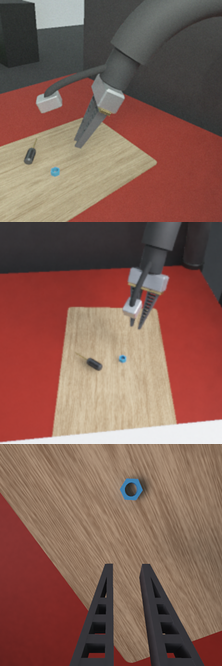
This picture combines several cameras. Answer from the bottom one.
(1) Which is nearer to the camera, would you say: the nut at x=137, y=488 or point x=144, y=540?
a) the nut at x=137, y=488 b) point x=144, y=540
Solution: a)
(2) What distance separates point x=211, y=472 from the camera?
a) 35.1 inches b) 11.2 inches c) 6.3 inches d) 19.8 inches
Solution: c)
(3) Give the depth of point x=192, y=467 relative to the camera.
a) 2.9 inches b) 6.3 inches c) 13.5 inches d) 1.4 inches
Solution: b)
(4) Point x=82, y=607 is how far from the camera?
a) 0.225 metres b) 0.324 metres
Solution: a)
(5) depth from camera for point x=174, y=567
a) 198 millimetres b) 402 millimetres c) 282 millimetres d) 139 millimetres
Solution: a)
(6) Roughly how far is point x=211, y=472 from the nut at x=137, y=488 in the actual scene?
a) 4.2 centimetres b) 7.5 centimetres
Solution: b)
